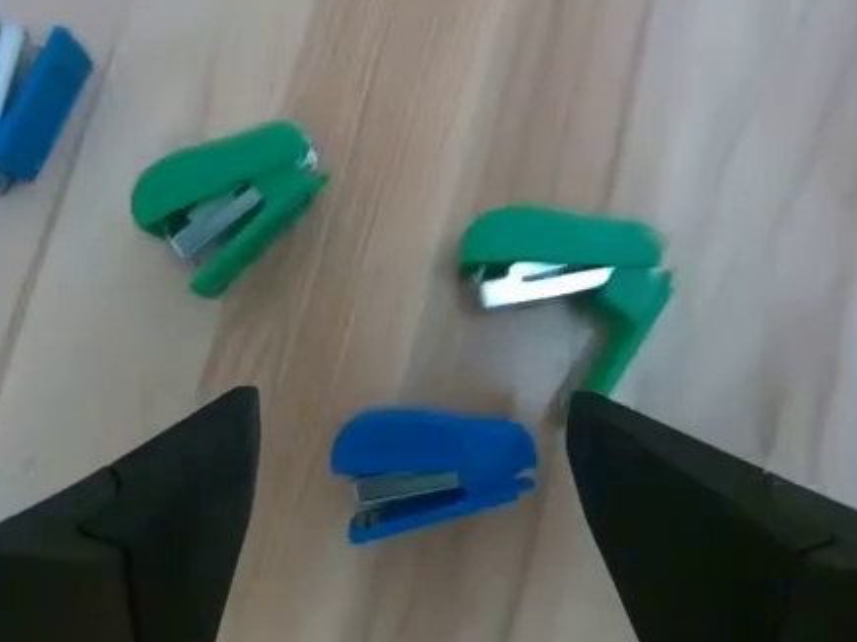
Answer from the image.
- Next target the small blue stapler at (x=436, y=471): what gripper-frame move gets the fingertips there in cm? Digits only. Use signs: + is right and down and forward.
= (0.4, 1.6, 0.6)
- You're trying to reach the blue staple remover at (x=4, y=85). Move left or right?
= left
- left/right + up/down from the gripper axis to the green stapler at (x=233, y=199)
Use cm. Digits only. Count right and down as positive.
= (-3.6, -3.0)
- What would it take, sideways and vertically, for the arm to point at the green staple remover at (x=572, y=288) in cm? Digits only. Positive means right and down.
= (3.2, -1.5)
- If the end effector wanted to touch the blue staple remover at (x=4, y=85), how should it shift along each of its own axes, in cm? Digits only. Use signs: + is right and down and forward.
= (-8.8, -5.2, 5.1)
